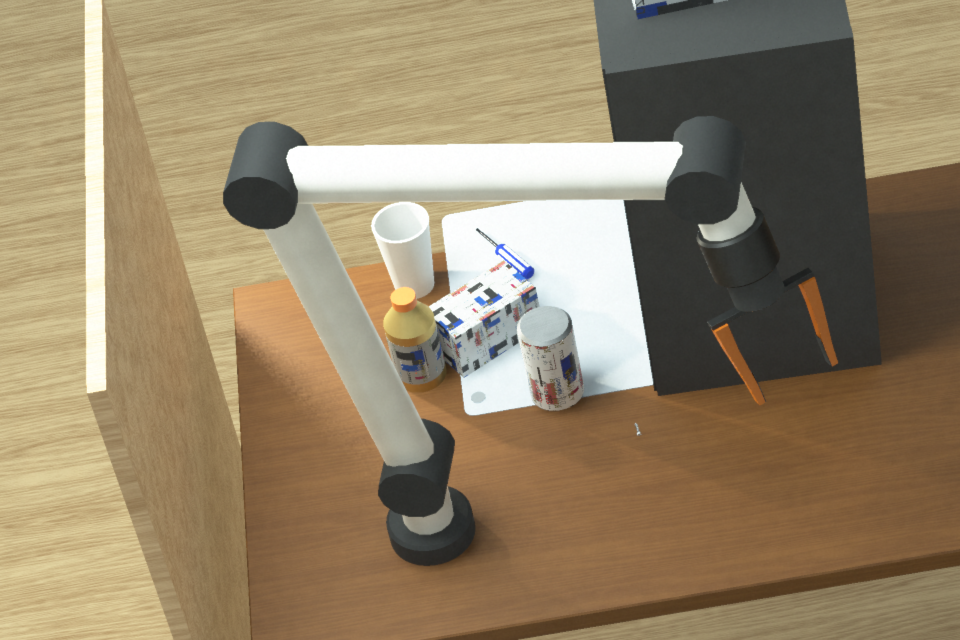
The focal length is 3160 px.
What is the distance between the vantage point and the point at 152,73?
5630 millimetres

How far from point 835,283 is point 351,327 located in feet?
2.000

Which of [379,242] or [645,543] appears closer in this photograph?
[645,543]

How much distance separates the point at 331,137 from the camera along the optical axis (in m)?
5.439

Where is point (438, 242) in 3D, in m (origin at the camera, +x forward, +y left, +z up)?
(5.218, 0.069, 0.128)

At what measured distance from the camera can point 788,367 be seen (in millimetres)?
3770

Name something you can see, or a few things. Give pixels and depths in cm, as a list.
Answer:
- screwdriver (510, 257): 397.2 cm
- bottle (414, 342): 379.6 cm

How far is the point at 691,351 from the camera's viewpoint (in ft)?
12.277

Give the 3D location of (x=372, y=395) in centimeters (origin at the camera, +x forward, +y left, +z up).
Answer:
(348.9, 11.9, -8.3)

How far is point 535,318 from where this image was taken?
374.4 centimetres

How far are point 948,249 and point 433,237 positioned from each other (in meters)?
1.488

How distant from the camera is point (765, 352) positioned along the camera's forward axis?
3750 millimetres

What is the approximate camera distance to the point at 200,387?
3965 millimetres

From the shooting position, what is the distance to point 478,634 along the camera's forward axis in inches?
141.33

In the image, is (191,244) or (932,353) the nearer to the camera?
(932,353)

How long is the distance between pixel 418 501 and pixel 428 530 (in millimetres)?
68

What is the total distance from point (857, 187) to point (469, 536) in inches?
23.72
